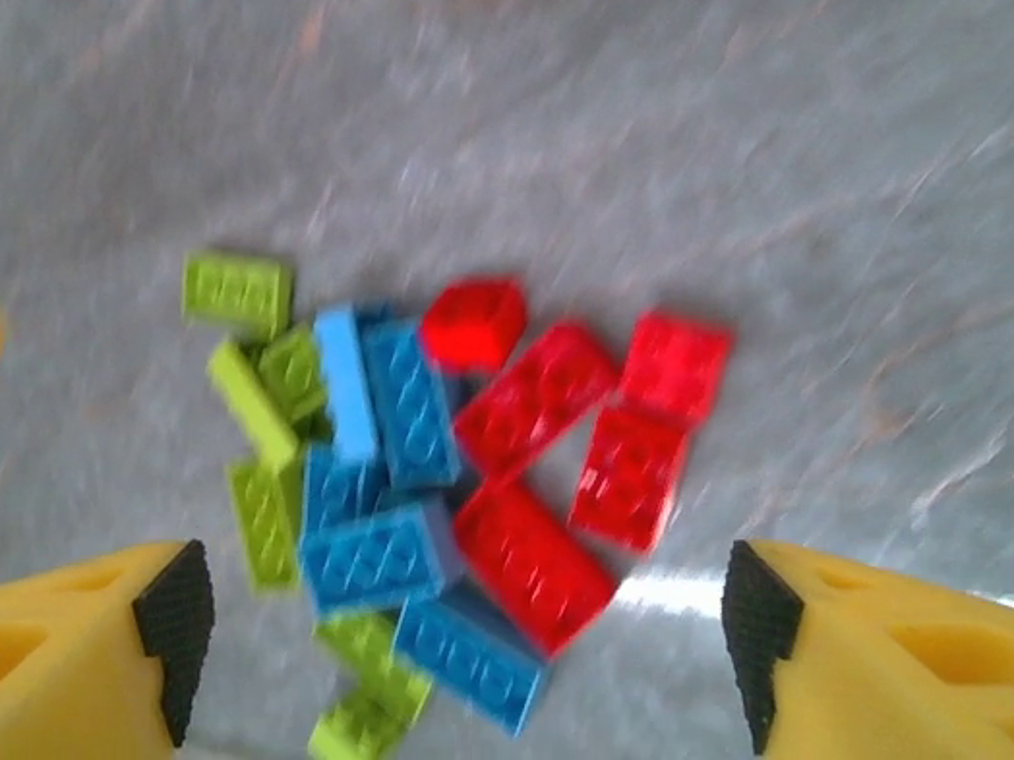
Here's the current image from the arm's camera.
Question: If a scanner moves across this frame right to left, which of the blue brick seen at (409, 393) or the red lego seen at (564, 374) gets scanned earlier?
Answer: The red lego.

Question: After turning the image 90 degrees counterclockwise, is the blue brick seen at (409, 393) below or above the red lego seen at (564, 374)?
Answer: Below.

